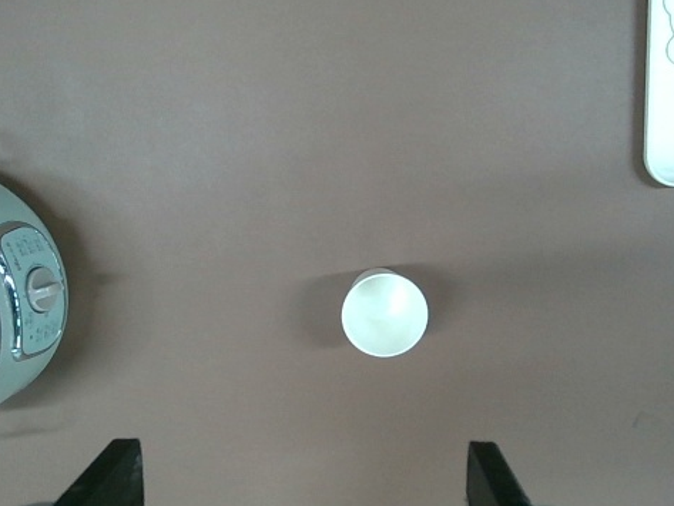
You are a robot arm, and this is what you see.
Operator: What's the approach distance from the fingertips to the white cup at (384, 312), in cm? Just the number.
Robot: 33.0
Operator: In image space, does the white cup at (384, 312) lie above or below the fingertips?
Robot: above
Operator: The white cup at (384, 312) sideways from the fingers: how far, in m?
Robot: right: 0.050
